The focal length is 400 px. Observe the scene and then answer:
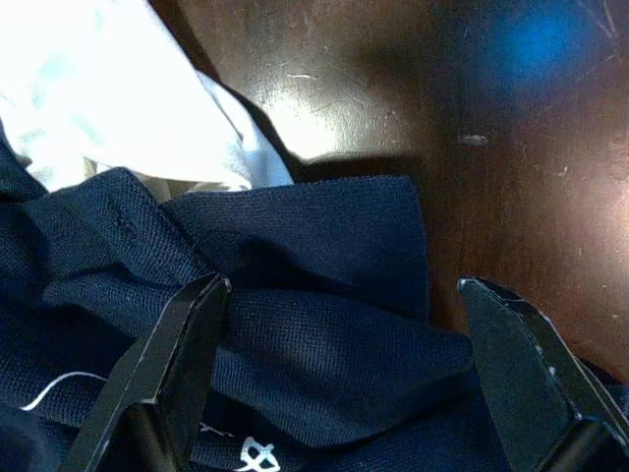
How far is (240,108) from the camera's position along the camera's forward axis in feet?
0.431

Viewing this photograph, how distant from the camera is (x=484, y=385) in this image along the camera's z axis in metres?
0.095

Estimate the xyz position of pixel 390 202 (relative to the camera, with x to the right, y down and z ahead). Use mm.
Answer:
(20, -9, 109)

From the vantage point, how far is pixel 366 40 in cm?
13.1

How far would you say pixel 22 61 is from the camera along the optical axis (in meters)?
0.115

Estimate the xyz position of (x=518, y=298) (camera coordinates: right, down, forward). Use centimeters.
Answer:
(4.5, 1.5, 9.1)

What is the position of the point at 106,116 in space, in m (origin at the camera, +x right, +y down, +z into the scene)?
(-0.061, -0.034, 0.117)

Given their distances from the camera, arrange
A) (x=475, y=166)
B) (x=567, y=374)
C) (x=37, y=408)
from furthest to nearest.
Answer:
1. (x=475, y=166)
2. (x=37, y=408)
3. (x=567, y=374)

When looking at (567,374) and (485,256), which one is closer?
(567,374)

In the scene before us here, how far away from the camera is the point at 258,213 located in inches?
4.24

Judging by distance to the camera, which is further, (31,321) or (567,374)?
(31,321)

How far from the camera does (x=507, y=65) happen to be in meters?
0.128

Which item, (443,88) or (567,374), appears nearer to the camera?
(567,374)

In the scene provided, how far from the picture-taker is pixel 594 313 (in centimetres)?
15.2

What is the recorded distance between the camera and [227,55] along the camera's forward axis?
134mm

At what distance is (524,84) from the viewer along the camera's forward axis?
130mm

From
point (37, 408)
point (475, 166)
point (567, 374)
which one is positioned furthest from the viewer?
point (475, 166)

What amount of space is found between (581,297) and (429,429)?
8.1cm

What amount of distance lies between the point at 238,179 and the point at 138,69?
0.045 m

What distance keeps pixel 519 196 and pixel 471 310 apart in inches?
2.29

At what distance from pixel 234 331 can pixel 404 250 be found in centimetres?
5.3

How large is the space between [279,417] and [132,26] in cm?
12.3

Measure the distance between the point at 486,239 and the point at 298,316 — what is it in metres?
0.080
